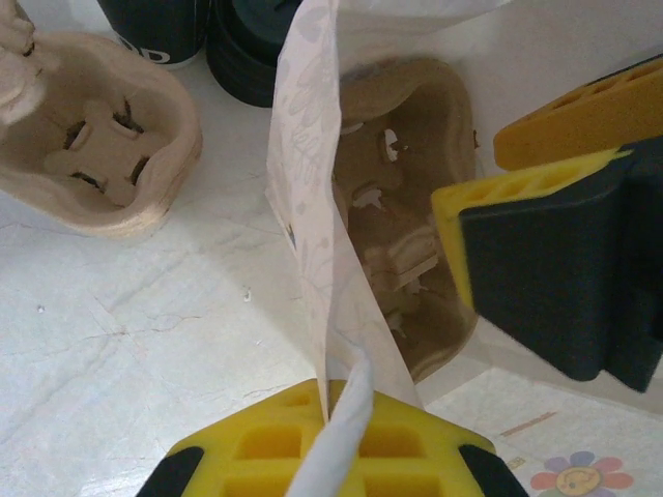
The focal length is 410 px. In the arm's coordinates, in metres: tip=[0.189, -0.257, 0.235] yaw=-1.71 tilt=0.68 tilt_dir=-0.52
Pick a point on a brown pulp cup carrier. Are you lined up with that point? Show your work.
Brown pulp cup carrier: at (102, 137)
Spot straight below the gripper: (242, 345)
Offset right in the picture ≈ -0.098 m
Offset up in the picture ≈ 0.139 m
Picture right, in the arm's axes = (cos(yaw), sin(yaw)) = (cos(-1.71), sin(-1.71)) = (-0.139, -0.990)
Picture up, in the arm's axes = (-sin(yaw), cos(yaw)) = (0.990, -0.139)
Move = offset right × picture right + offset up × picture up = -0.098 × (-0.139, -0.990) + 0.139 × (0.990, -0.139) = (0.151, 0.078) m
Goal = tip + move = (0.189, -0.257) + (0.151, 0.078) = (0.340, -0.179) m
Length of the move = √(0.151² + 0.078²) = 0.170 m
Lined up (within 0.02 m)? 0.170 ≥ 0.02, so no
